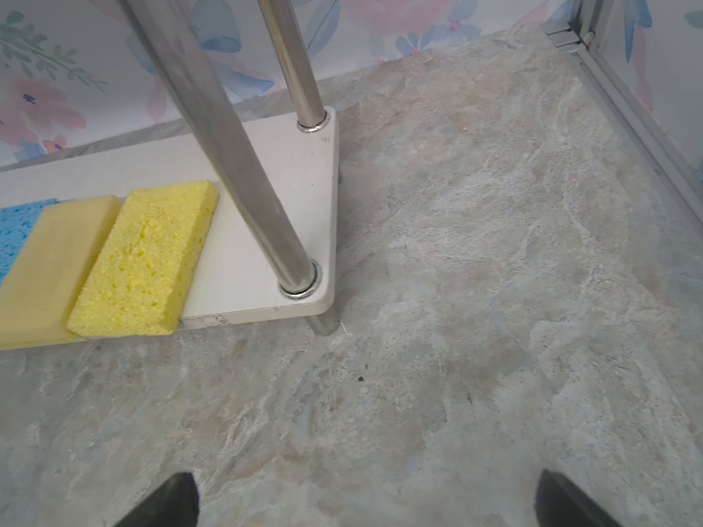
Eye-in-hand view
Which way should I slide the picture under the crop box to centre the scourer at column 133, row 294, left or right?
right
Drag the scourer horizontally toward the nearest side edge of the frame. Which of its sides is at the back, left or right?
right
